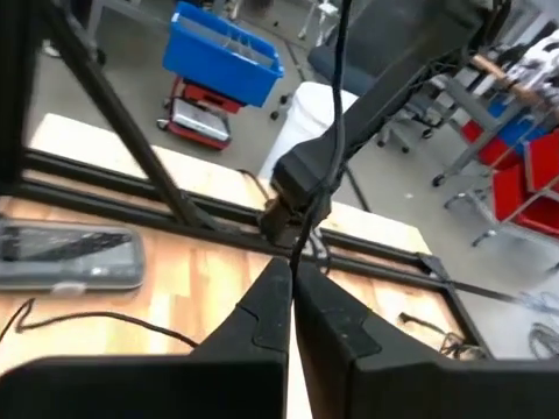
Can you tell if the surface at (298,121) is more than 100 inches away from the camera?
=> no
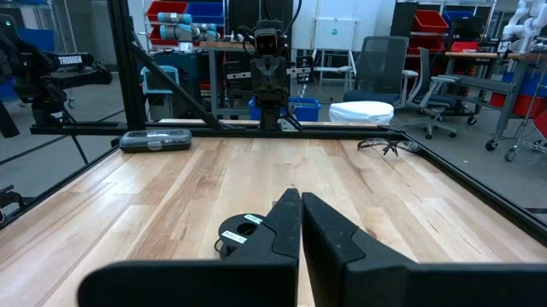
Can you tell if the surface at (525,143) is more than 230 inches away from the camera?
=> no
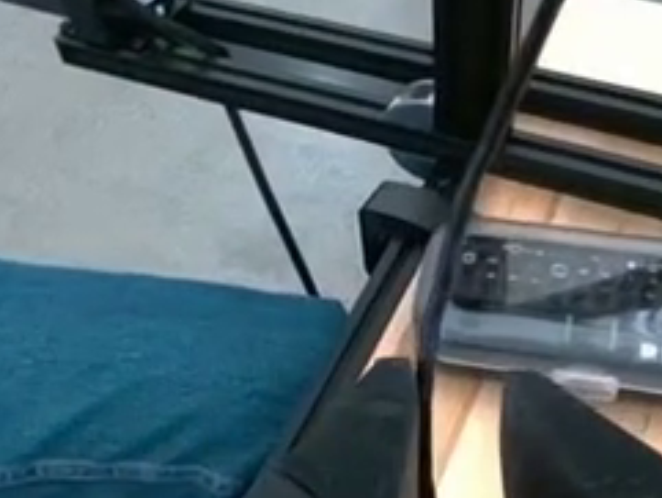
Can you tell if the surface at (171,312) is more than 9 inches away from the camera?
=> yes
